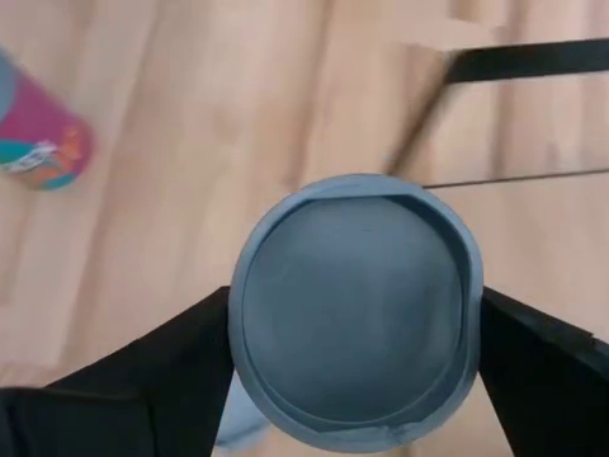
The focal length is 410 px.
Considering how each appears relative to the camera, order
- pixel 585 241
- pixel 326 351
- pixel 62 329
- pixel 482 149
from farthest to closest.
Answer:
1. pixel 482 149
2. pixel 62 329
3. pixel 585 241
4. pixel 326 351

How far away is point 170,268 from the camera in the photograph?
289 millimetres

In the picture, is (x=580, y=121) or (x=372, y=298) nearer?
(x=372, y=298)

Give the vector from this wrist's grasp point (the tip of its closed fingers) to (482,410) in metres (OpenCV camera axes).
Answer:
(0.087, 0.084, 0.119)

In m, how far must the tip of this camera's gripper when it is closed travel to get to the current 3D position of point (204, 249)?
0.202

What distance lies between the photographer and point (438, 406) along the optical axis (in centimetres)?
9.6

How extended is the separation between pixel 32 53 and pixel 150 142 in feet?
0.396

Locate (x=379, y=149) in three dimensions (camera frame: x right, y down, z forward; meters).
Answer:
(0.057, -0.059, 0.306)

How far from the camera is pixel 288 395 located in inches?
4.01

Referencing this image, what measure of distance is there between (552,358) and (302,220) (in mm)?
61

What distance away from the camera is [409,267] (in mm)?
106

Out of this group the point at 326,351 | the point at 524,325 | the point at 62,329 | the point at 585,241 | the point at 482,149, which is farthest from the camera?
the point at 482,149

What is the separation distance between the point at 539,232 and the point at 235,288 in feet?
0.721

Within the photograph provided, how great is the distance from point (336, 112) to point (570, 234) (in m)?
0.179

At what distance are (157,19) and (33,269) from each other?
21.1 cm

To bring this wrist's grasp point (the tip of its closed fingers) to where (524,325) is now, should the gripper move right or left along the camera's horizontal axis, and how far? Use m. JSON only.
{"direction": "right", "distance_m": 0.029}

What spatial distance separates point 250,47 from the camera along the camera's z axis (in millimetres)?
324

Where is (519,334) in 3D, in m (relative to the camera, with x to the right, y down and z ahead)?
(0.042, 0.021, 0.079)

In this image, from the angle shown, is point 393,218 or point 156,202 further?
point 156,202

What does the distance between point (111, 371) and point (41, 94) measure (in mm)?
254

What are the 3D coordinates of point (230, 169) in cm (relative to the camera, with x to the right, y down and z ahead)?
(-5.4, -4.3, 30.4)

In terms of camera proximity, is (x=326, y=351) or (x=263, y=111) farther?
(x=263, y=111)

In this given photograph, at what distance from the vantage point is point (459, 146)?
30.6cm

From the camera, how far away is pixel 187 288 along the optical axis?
0.287 metres

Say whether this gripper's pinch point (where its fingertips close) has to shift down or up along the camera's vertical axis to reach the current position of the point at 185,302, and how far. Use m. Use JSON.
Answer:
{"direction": "down", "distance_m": 0.032}

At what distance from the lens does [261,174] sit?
303 millimetres

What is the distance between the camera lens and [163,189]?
30.1 cm
